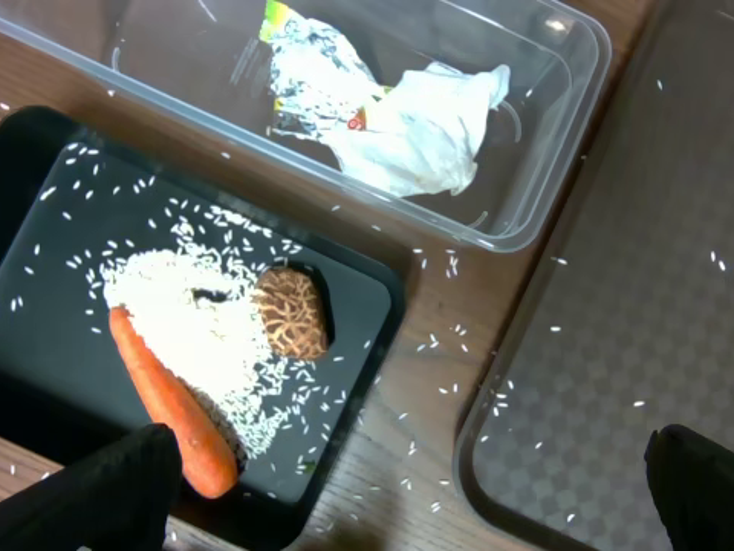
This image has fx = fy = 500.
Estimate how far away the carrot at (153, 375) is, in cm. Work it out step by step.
Actual size ≈ 14.3 cm
Endpoints: (111, 309), (226, 492)
Size in the image = √((226 - 111)² + (492 - 309)²) = 216 px
Distance from the camera = focal length · actual size / size in the image = 500 · 14.3 / 216 = 33.1 cm
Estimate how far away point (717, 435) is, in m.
0.340
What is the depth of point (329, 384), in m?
0.335
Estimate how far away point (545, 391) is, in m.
0.338
